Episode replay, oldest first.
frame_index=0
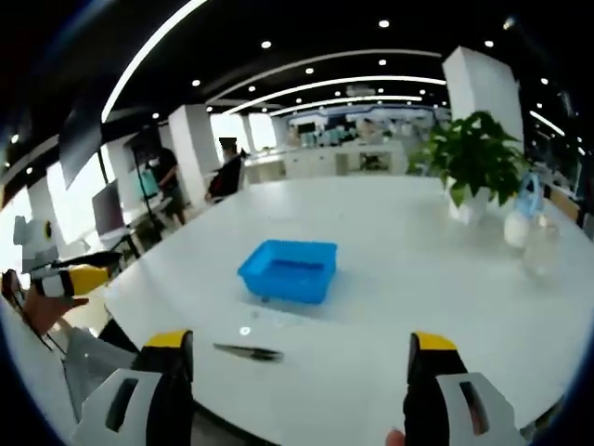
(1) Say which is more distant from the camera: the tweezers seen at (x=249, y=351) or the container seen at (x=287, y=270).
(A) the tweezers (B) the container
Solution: (B)
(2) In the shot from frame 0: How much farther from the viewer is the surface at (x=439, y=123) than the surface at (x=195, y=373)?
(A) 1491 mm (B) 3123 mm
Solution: (B)
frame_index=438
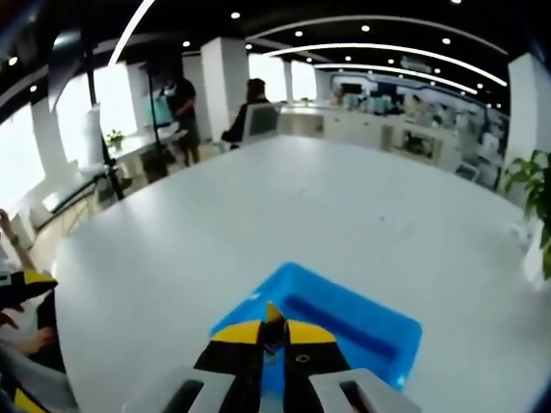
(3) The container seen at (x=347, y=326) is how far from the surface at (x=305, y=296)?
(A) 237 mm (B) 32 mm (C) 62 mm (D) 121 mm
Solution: (C)
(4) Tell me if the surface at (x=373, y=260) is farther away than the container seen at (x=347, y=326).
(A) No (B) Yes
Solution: (B)
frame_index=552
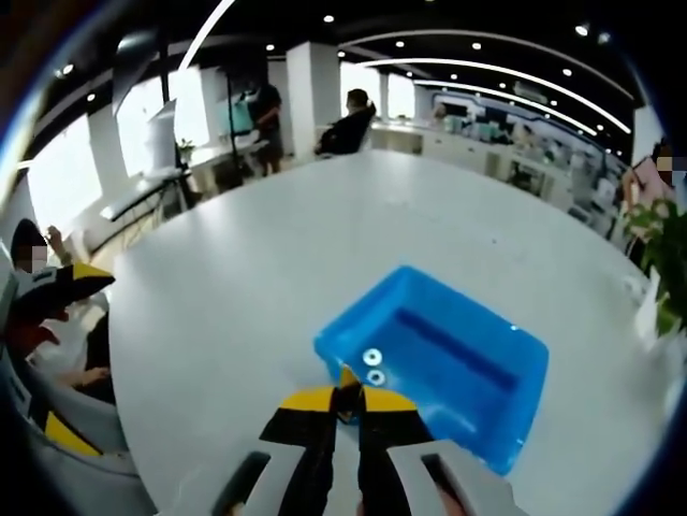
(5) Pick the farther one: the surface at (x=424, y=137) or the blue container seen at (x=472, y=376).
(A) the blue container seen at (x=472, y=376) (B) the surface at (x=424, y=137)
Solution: (B)
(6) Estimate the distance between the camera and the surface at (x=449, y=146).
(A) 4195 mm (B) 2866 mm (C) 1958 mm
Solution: (C)
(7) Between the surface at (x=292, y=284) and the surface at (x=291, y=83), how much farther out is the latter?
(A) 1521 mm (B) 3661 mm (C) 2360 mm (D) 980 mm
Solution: (C)
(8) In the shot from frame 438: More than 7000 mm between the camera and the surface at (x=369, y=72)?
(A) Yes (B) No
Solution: (B)
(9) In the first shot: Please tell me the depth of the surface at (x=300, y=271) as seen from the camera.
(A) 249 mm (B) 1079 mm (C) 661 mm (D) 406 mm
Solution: (D)
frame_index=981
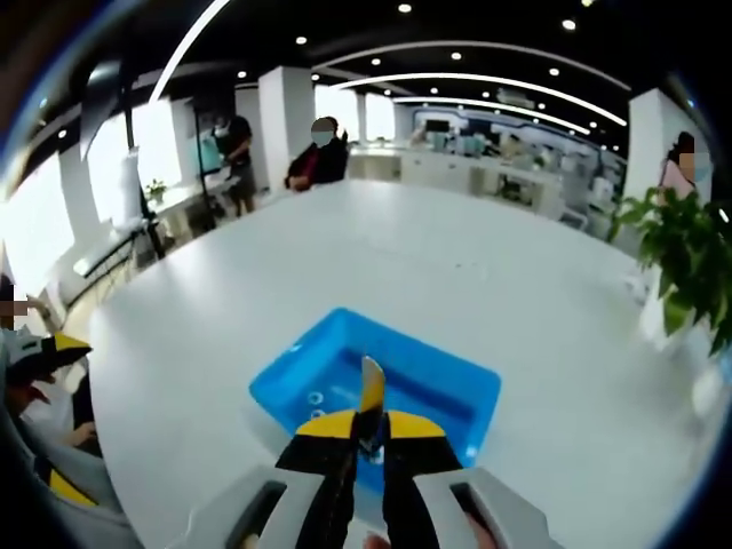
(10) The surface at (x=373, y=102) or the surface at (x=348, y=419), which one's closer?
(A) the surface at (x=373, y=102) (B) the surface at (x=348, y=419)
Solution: (B)
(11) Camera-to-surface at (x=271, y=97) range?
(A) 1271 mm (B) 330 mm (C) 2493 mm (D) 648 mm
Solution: (C)
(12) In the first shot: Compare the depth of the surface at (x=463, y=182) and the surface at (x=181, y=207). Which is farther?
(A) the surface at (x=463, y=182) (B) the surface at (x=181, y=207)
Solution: (B)
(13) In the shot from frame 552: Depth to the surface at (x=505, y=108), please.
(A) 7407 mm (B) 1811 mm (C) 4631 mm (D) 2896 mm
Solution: (D)
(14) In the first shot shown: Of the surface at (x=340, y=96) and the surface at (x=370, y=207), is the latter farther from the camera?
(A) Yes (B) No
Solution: (B)
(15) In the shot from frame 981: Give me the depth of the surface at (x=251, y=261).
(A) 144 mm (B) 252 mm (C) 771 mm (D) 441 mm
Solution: (D)
